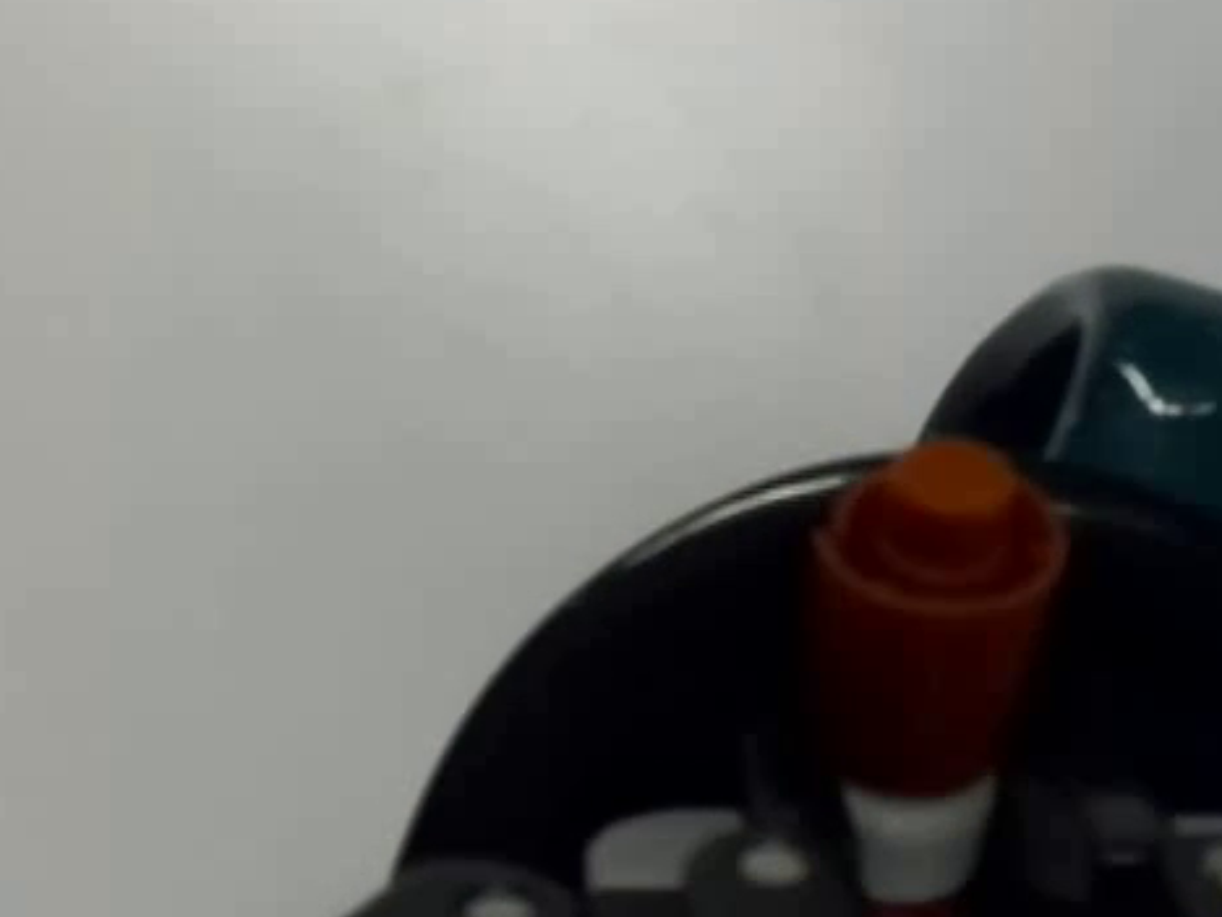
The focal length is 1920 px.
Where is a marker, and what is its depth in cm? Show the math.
Location: (938, 536)
Opposite edges: (811, 679), (1004, 733)
Size in the image = sqrt((1004 - 811)**2 + (733 - 679)**2) = 200 px
True size ~ 1.6 cm
Distance from the camera = focal length * true size / size in the image = 1920 * 1.6 / 200 = 15.4 cm
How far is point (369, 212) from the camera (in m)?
0.25
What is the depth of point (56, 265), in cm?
24.7
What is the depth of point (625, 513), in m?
0.25
